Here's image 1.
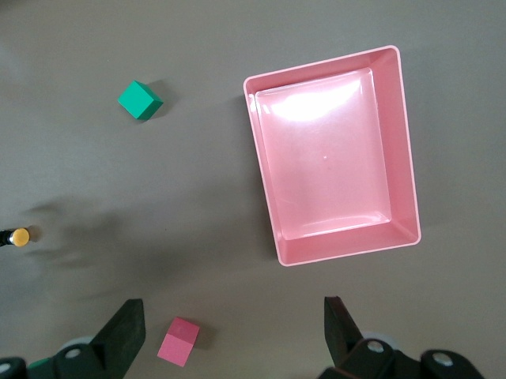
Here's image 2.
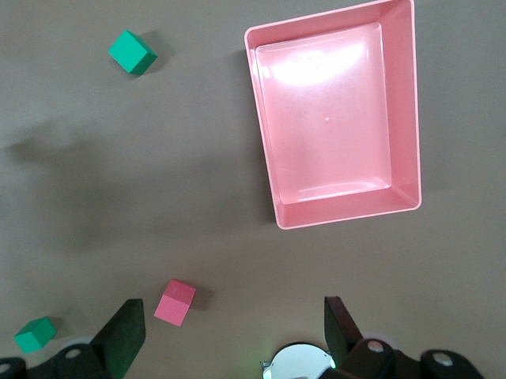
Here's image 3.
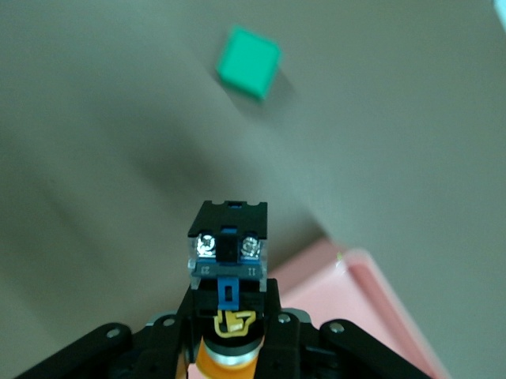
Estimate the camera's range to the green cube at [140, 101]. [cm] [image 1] The camera is 54.2 cm from the green cube at [140, 101].
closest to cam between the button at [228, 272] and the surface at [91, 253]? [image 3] It's the button at [228, 272].
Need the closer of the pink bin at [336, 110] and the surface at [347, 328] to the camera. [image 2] Closer: the surface at [347, 328]
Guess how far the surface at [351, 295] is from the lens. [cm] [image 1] 64.2 cm from the camera.
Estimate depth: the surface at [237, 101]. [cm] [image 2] It's about 56.6 cm away.
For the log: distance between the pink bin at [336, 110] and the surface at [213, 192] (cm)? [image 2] About 28.4 cm, straight-line.
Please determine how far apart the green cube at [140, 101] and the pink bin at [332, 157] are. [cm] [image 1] The distance is about 36.7 cm.
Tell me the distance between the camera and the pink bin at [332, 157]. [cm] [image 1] Estimated at 58.9 cm.
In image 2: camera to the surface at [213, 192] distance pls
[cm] Roughly 61.8 cm.
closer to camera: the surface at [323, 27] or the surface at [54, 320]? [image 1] The surface at [323, 27], I think.
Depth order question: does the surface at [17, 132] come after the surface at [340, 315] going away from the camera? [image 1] Yes
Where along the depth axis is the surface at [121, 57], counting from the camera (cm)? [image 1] 57.6 cm, roughly.
